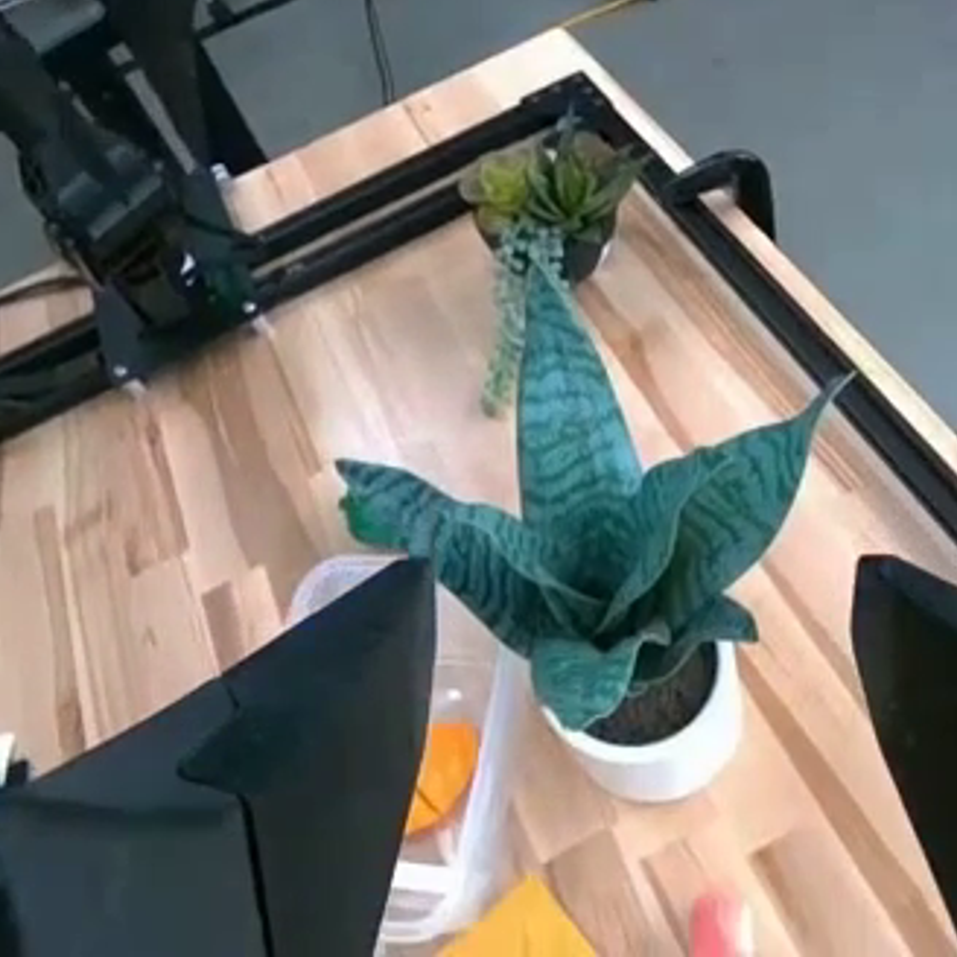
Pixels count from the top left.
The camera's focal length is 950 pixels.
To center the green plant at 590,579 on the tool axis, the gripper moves 0.001 metres left and 0.141 metres down.
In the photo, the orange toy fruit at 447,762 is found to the left of the gripper.
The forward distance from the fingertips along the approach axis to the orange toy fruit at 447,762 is 0.300 metres.
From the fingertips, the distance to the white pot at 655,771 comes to 0.351 metres.
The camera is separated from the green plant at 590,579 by 0.397 metres.
